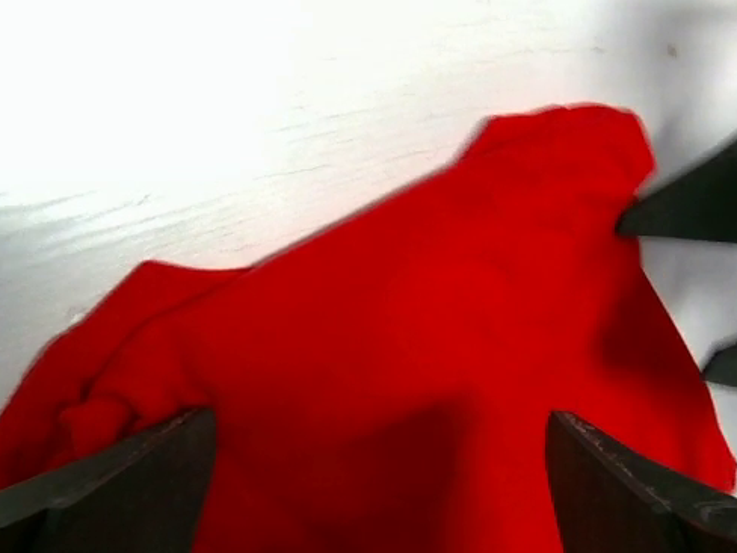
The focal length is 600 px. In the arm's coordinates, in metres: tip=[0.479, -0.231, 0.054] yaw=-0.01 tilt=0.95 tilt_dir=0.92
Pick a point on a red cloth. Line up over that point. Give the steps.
Red cloth: at (381, 369)
Where the gripper would land: (329, 405)
Offset right in the image ≈ 0.017 m
Offset up in the image ≈ 0.008 m
Image right, in the arm's axes = (cos(yaw), sin(yaw)) = (cos(-0.01), sin(-0.01)) = (1.000, -0.010)
Image up, in the arm's axes = (-sin(yaw), cos(yaw)) = (0.010, 1.000)
Move = offset right * image right + offset up * image up = 0.017 * (1.000, -0.010) + 0.008 * (0.010, 1.000) = (0.017, 0.008) m
New position = tip + move = (0.479, -0.231) + (0.017, 0.008) = (0.496, -0.223) m
Distance to move = sqrt(0.017^2 + 0.008^2) = 0.019 m
Lined up already (within 0.02 m)? 0.019 < 0.02, so yes
